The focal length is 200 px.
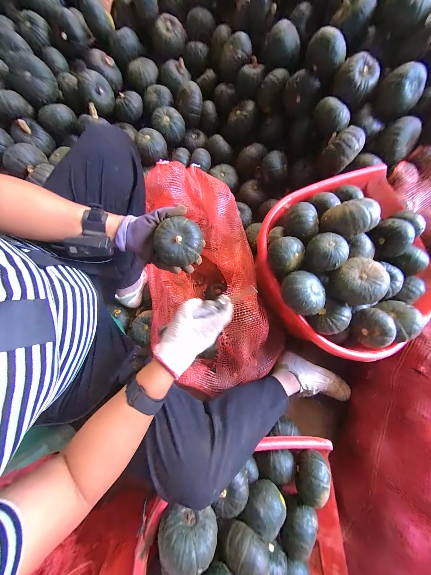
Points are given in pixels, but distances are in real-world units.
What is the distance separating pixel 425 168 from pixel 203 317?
0.744 metres

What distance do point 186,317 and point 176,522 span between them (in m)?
0.368

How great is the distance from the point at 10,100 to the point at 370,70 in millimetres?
1009

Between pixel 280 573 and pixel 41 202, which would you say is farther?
pixel 280 573

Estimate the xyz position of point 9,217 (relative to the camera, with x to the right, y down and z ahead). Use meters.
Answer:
(-0.315, -0.107, 0.298)

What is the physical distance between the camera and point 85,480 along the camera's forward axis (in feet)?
0.841

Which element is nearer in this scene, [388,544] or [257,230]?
[388,544]

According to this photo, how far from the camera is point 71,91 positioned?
0.620 m

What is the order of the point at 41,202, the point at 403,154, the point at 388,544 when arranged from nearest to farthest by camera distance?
the point at 41,202 < the point at 388,544 < the point at 403,154

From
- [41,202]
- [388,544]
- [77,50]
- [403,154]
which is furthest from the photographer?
[77,50]

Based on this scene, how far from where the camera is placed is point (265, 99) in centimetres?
62.9

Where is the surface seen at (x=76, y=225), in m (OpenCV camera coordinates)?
(-0.241, -0.108, 0.339)

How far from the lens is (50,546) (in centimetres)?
22.9

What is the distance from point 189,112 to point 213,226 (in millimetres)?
459

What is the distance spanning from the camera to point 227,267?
0.577 meters

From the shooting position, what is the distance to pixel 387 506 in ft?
1.288

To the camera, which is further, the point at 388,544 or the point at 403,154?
the point at 403,154

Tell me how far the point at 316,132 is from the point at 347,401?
2.575ft

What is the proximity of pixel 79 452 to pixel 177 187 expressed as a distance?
2.031 ft

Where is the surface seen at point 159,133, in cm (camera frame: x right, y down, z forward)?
(-18.7, -51.9, 65.8)

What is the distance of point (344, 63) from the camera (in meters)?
0.511

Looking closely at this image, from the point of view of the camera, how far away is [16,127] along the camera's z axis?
1.974 feet

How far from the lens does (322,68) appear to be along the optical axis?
53.2 centimetres
